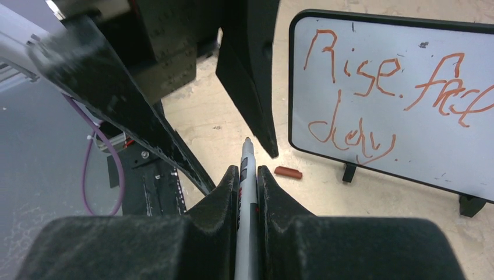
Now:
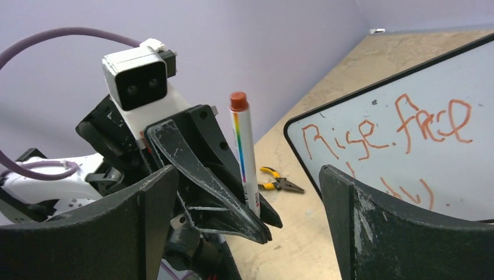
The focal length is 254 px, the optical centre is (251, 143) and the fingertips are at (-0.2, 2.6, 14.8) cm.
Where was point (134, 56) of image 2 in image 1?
out of view
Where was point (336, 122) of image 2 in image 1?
[363, 44]
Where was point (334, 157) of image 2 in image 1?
[330, 78]
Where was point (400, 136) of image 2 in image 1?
[414, 92]
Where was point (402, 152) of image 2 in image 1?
[400, 107]
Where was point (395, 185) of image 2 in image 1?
[368, 129]
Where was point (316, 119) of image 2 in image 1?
[342, 28]
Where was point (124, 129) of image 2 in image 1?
out of view
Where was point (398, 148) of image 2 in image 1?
[400, 102]
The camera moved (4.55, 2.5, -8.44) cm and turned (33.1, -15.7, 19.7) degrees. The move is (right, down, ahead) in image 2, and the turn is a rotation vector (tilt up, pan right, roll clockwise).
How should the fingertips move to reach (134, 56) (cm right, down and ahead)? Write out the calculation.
Match in image 1: out of view, so can't triangulate
Depth ~ 19.4 cm
Right of the camera = (x - centre x) * depth / focal length = (134 - 251) * 19.4 / 254 = -8.9 cm
Down from the camera = (y - centre y) * depth / focal length = (56 - 143) * 19.4 / 254 = -6.6 cm
From the fingertips = (right, down, depth) - fingertips = (-8.9, -6.6, 19.4) - (-0.2, 2.6, 14.8) = (-8.7, -9.2, 4.6) cm
If I closed now, would that point be between the fingertips? no
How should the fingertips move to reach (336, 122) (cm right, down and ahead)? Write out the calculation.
Match in image 1: (363, 44)
Lens distortion: small
With the camera's turn undone = (363, 44) rotated by (-33.1, 15.7, -19.7) degrees = (424, 145)
Shift in x = 424 - 336 = 88 px
Pixels from centre = 424 - 251 = 173 px
Depth = (focal length * move right - pixels from centre * move ahead) / shift = (254 * 4.55 - 173 * (-8.44)) / 88 = (1155.7 - (-1460.12)) / 88 = 2615.82 / 88 = 29.7 cm
Right of the camera = (x - centre x) * depth / focal length = (336 - 251) * 29.7 / 254 = 9.9 cm
Down from the camera = (y - centre y) * depth / focal length = (122 - 143) * 29.7 / 254 = -2.5 cm
From the fingertips = (right, down, depth) - fingertips = (9.9, -2.5, 29.7) - (-0.2, 2.6, 14.8) = (10.1, -5.1, 14.9) cm
If I closed now, would that point be between the fingertips? no
